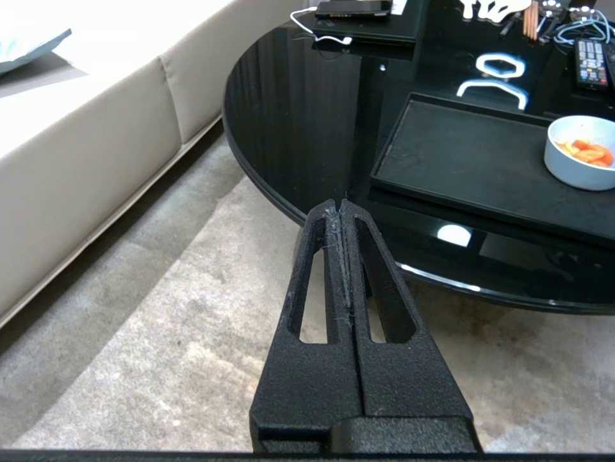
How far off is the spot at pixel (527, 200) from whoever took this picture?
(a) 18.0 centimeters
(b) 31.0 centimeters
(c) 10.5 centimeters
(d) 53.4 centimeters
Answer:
d
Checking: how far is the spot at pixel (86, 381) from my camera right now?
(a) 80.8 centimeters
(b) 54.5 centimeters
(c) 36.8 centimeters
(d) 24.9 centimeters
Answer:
a
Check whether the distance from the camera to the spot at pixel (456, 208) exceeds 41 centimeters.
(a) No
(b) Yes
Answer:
b
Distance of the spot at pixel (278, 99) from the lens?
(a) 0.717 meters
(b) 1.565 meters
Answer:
a
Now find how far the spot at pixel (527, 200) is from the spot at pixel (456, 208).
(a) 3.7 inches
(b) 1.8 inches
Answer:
a
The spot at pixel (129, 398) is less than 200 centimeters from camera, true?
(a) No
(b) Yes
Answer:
b
